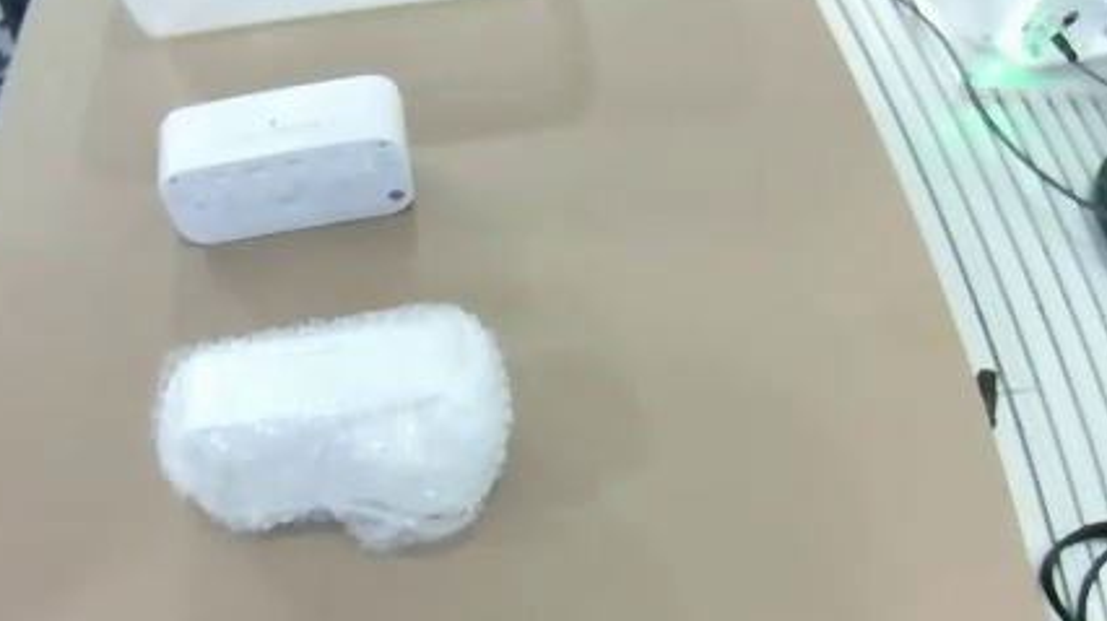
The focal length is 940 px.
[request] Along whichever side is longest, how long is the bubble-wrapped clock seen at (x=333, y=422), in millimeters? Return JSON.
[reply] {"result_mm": 155}
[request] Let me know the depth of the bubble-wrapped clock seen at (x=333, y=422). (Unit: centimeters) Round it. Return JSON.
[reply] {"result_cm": 39}
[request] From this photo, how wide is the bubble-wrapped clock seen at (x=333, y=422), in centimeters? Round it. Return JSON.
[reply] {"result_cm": 10}
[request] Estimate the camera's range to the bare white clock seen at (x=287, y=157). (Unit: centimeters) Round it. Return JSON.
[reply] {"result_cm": 47}
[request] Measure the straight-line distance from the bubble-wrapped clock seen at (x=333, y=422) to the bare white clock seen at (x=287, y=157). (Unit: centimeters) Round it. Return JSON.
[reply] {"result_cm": 17}
